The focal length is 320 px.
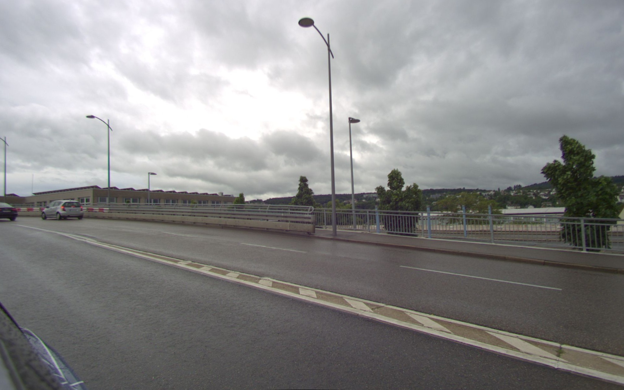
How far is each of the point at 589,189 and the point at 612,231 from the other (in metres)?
1.47

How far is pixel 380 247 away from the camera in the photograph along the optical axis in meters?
11.3

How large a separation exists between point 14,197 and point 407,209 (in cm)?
8971

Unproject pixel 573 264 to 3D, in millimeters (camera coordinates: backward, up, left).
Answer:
(-8148, -1715, -6701)

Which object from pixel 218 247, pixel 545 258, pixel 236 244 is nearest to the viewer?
pixel 545 258

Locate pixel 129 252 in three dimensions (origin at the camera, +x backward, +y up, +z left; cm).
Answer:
(-920, -162, 505)

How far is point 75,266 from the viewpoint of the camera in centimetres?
742

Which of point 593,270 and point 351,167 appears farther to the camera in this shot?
point 351,167

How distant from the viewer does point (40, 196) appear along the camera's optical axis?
72.2 metres

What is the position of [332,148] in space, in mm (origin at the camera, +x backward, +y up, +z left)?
(-13779, 1877, -1082)

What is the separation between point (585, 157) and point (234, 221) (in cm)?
1489

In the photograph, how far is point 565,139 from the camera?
11.1 m

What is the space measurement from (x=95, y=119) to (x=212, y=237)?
22234 mm

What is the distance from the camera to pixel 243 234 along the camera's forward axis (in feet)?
49.3

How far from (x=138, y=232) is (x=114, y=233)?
3.29 ft

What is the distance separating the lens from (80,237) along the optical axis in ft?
44.5

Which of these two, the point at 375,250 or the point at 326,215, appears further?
the point at 326,215

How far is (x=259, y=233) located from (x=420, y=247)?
25.3 ft

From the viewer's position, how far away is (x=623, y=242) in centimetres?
914

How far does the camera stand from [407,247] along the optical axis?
10.9 meters

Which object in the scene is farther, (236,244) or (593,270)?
(236,244)

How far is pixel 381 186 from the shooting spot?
1541 cm

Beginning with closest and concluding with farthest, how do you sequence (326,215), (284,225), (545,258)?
(545,258)
(284,225)
(326,215)
